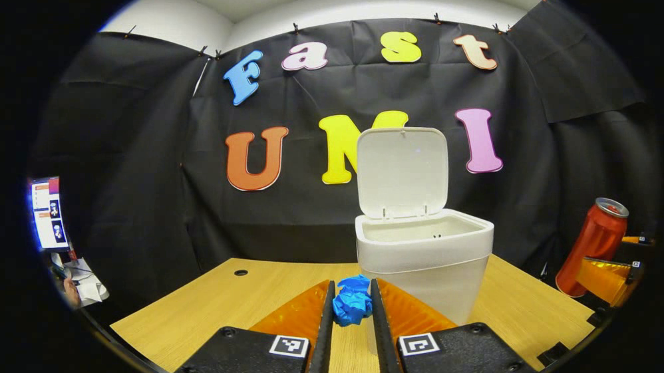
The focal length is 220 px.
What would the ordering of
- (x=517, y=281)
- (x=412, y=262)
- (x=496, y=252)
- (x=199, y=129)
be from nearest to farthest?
(x=412, y=262) < (x=517, y=281) < (x=496, y=252) < (x=199, y=129)

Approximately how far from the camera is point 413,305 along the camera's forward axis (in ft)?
0.30

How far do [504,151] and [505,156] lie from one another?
22mm

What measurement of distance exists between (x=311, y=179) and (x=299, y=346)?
2.354 ft

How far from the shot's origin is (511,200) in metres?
0.62

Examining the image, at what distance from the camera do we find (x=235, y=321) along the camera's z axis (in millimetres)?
352

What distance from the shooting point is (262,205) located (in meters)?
0.78

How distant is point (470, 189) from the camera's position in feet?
2.16

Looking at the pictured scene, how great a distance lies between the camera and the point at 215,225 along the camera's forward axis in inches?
32.11

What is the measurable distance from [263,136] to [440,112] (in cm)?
70.2

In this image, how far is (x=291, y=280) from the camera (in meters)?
0.58

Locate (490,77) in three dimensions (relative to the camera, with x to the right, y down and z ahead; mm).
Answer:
(661, -549, 603)

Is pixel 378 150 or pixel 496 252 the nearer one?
pixel 378 150

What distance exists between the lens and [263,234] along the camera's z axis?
0.78 m

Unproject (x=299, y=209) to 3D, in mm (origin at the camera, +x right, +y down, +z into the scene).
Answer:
(-120, 92, 758)

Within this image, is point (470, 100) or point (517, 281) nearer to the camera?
point (517, 281)

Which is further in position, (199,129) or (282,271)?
(199,129)

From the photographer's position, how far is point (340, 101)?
76.1 cm

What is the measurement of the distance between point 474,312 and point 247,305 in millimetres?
537

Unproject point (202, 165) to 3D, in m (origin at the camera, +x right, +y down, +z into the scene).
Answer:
(-0.577, -0.110, 0.815)

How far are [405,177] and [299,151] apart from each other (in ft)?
1.62

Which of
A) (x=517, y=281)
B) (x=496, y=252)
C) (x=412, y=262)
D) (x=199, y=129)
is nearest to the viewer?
(x=412, y=262)

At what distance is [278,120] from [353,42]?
1.777 feet
